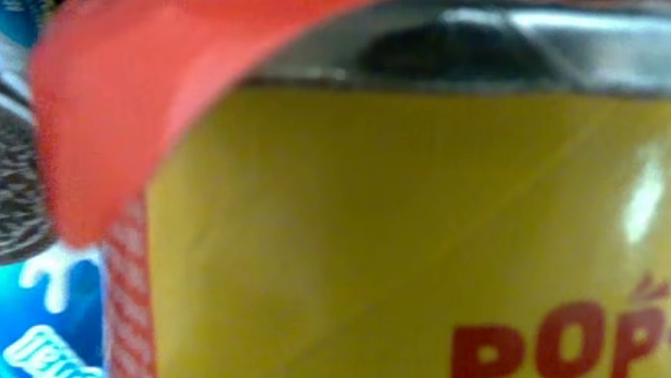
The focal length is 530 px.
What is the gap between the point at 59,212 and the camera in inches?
4.65

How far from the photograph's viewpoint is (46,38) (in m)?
0.123

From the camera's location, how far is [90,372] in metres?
0.121

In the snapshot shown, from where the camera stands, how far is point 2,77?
0.114m

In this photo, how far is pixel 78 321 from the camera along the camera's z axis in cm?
12.0

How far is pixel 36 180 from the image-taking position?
0.383 feet

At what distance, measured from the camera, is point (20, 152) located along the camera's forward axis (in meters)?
0.115

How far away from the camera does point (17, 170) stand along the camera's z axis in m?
0.115

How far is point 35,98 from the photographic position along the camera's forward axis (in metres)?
0.117
